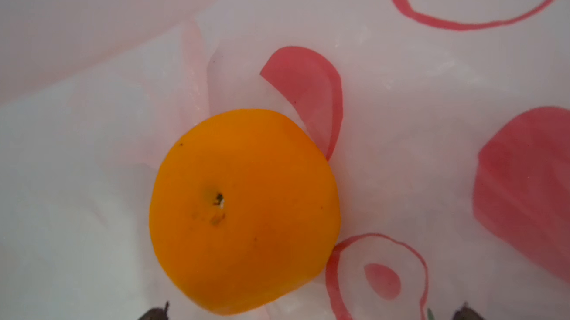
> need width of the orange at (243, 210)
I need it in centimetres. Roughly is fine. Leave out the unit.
8
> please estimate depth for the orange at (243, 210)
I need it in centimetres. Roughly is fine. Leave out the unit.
11
